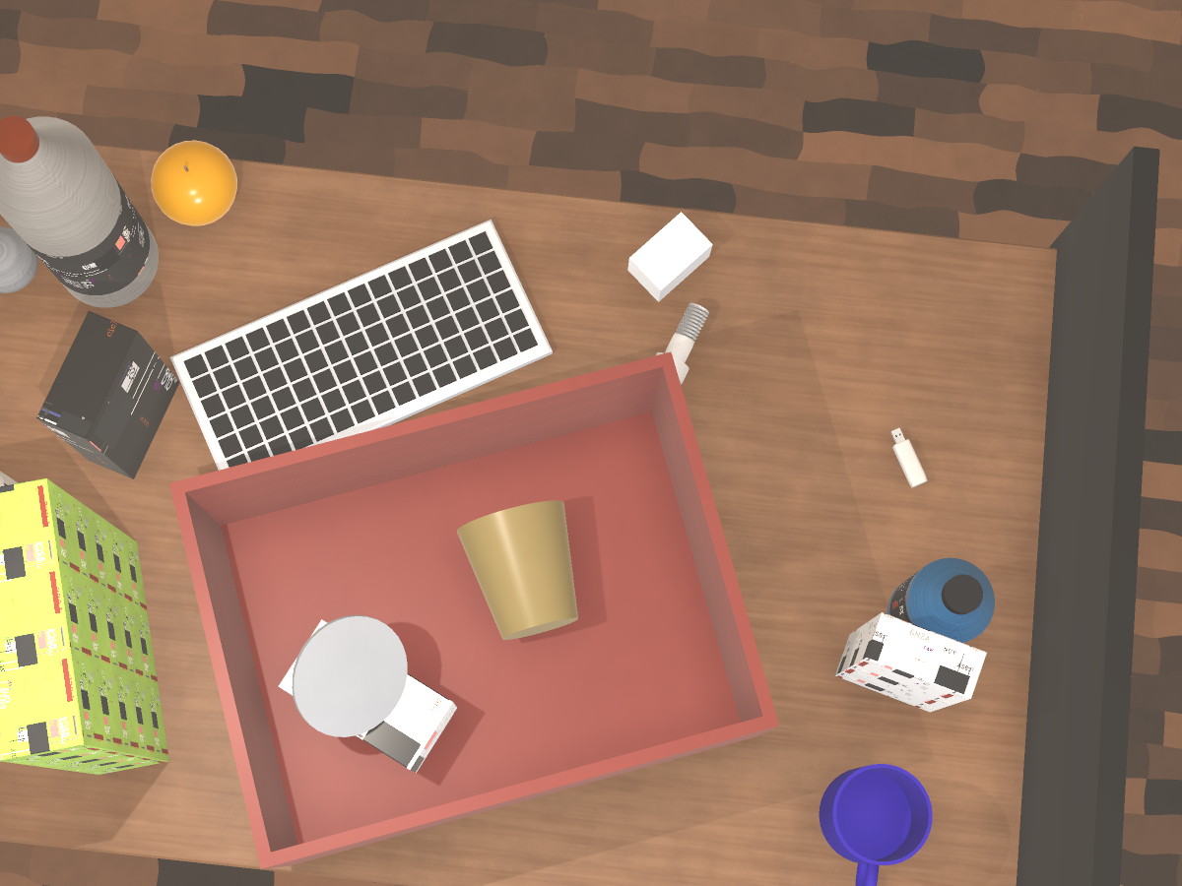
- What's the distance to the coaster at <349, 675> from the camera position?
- 5.1ft
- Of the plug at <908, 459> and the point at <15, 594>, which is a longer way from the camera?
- The plug at <908, 459>
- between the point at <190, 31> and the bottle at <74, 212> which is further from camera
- The point at <190, 31>
